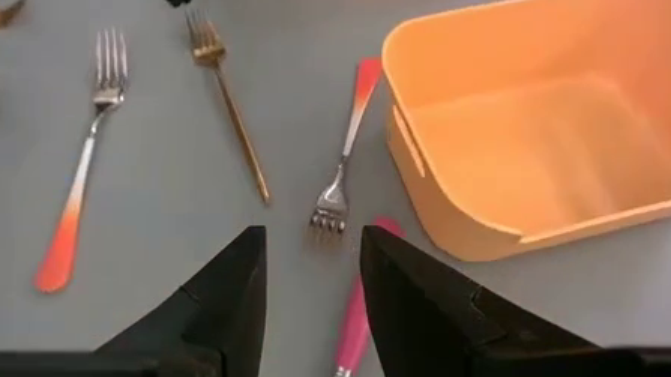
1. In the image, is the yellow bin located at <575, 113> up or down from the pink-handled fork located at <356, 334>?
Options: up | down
up
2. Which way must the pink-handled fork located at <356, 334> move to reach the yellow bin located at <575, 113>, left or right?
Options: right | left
right
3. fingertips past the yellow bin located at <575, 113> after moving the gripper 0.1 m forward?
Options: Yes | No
No
